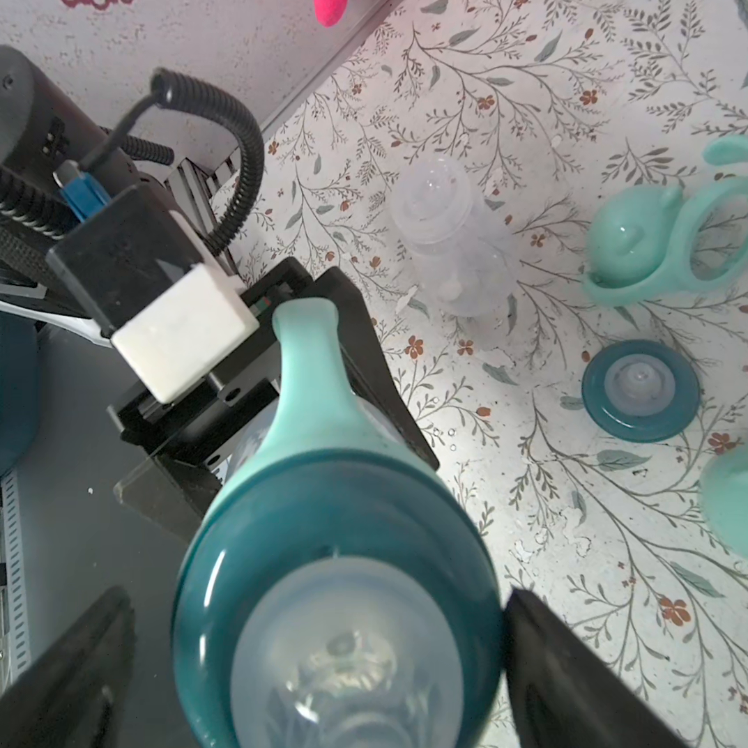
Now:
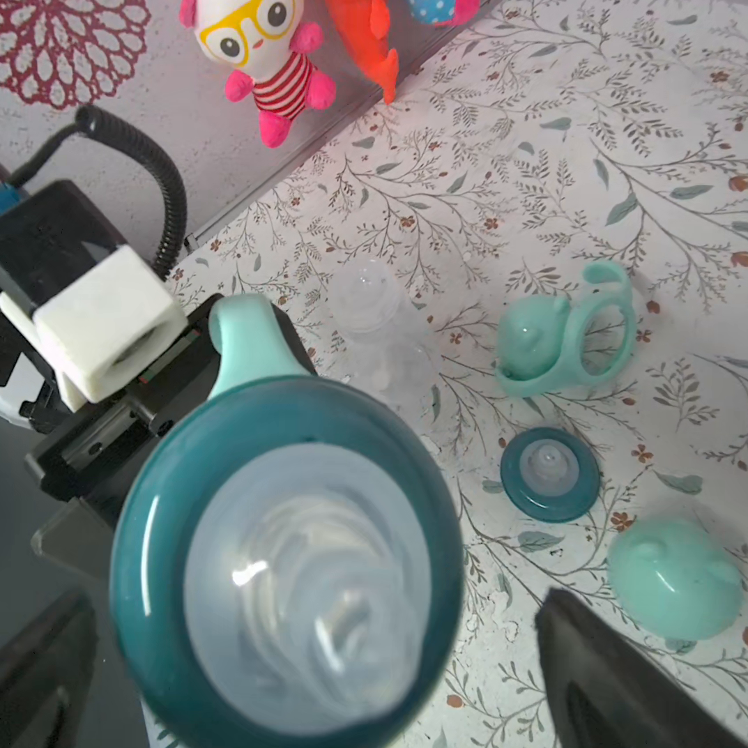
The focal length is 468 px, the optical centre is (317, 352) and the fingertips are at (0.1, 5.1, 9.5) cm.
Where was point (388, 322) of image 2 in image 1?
[459, 229]
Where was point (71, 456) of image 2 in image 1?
[147, 410]
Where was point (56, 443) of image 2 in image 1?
[133, 399]
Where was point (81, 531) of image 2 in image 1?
[155, 487]
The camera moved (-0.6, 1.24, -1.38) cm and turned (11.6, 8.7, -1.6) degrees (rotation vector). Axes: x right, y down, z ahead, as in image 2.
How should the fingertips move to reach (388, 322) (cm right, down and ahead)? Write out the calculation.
Same point in image 1: (459, 229)
Lens distortion: small, but non-square pixels can throw off triangulation
Depth ≈ 33.6 cm
Right of the camera ≈ 5.1 cm
Down from the camera ≈ -2.0 cm
From the fingertips = (right, down, depth) - fingertips = (5.1, -2.0, 33.6) - (0.1, 5.1, 9.5) = (5.0, -7.1, 24.1) cm
Between the fingers? no
